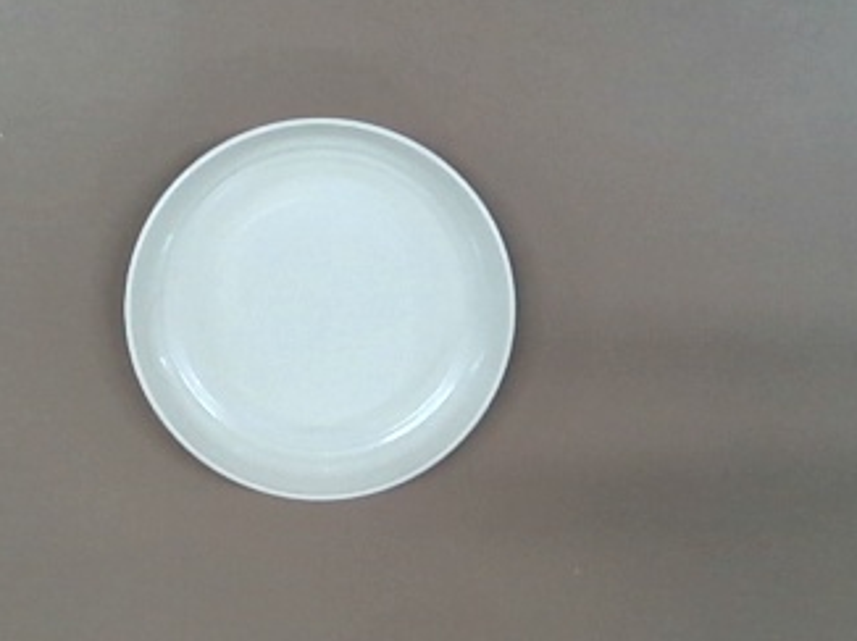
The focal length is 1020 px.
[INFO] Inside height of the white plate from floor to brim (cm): 1.9
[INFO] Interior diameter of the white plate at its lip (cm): 18.7
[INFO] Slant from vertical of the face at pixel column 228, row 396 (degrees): 78
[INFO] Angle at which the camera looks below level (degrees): 77
